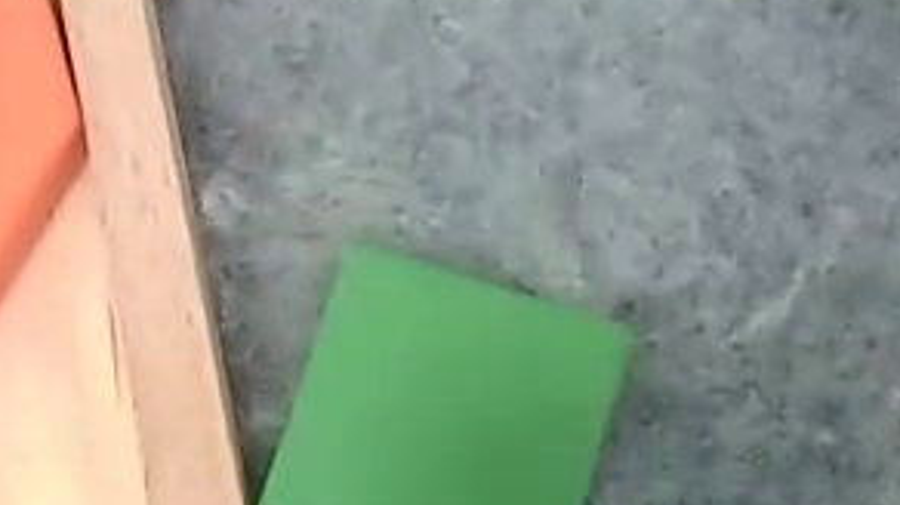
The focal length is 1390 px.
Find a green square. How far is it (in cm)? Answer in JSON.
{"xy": [439, 457], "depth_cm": 16.1}
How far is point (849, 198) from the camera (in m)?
0.177
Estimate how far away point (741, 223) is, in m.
0.176
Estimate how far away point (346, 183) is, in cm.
17.4
